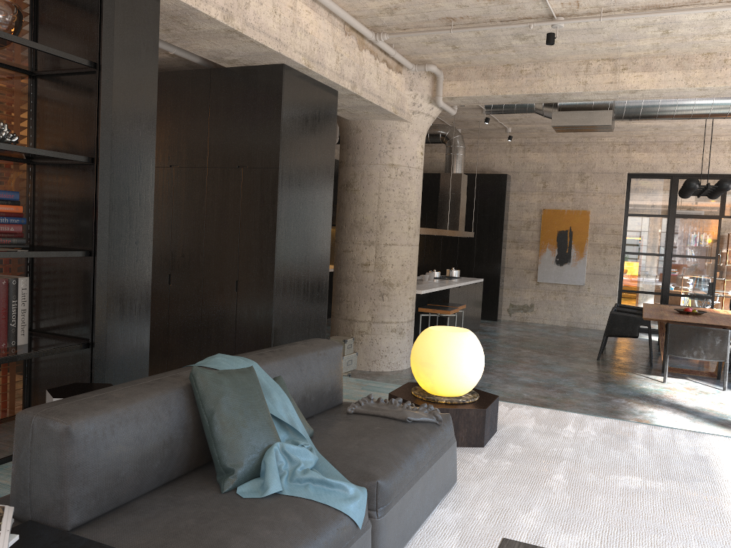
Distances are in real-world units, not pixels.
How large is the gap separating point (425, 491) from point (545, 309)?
1090cm

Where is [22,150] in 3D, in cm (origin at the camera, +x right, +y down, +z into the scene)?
(-167, -60, 308)

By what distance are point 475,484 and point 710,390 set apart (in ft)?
18.9

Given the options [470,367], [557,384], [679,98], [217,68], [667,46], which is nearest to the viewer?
[470,367]

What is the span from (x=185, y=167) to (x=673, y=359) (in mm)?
7834

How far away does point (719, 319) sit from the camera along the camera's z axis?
28.4ft

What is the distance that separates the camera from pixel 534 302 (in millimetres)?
13107

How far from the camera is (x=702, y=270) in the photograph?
12.1 meters

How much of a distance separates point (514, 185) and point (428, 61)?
6455 mm

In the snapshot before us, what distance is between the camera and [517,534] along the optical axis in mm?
2639

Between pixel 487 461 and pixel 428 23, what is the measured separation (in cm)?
414

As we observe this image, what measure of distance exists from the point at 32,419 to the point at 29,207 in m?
2.44

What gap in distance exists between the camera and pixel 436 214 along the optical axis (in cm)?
1346

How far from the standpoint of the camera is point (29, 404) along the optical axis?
12.7ft

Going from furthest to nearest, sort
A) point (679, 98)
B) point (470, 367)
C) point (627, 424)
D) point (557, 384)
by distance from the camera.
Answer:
point (557, 384), point (679, 98), point (627, 424), point (470, 367)

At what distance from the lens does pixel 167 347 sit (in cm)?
576

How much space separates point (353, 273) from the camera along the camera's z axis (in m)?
7.71

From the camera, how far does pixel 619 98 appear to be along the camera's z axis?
7.03 metres

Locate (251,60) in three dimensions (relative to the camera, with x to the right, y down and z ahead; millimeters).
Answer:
(-920, -1728, 5115)

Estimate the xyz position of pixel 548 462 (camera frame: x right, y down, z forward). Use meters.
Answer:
(1.02, 1.04, 3.52)

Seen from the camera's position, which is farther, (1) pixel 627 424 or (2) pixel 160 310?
(2) pixel 160 310

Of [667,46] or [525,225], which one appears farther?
[525,225]

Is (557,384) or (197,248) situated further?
(557,384)
